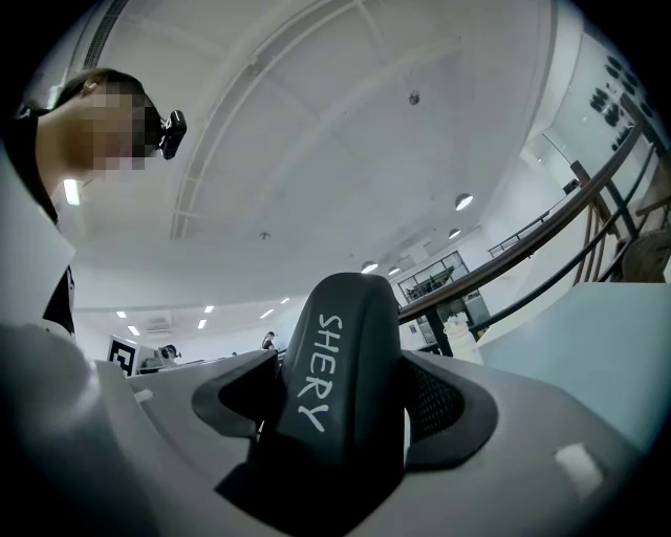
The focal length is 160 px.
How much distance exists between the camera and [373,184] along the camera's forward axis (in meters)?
3.451

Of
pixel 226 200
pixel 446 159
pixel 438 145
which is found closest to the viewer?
pixel 226 200

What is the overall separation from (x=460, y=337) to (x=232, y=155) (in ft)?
9.790

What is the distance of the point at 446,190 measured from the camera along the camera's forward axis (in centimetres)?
431.9

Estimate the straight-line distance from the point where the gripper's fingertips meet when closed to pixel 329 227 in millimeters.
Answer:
4259

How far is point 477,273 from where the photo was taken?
21.75 inches

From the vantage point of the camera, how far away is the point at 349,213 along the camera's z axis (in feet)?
13.132

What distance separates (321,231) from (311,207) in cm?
88.6

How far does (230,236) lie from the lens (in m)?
2.975

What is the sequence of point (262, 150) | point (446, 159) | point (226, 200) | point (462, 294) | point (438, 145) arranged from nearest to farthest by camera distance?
point (462, 294) < point (262, 150) < point (226, 200) < point (438, 145) < point (446, 159)

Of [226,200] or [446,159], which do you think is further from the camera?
[446,159]

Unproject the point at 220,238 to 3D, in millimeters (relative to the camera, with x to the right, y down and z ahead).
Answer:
(-2369, -725, 2883)

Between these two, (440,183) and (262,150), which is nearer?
(262,150)

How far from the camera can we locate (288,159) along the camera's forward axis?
224.6cm

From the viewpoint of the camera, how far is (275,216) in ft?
10.332

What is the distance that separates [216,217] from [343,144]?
104.68 inches

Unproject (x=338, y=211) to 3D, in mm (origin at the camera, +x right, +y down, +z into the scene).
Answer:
(101, -1531, 3781)

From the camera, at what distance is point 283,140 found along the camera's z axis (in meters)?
1.928

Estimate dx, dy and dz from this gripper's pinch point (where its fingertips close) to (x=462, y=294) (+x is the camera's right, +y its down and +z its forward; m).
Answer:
(0.583, 0.041, 0.489)

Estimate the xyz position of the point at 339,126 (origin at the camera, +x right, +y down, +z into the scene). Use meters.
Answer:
(0.084, -2.385, 2.041)

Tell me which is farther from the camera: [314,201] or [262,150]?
[314,201]

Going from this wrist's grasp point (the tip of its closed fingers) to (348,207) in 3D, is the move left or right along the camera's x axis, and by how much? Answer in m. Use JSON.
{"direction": "right", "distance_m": 0.371}

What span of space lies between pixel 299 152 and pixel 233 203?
1.456 meters

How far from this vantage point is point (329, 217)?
152.18 inches

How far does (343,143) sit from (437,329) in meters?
3.090

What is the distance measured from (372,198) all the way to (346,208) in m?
0.761

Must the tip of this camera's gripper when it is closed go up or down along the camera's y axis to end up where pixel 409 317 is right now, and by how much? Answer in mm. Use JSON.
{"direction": "down", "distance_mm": 163}
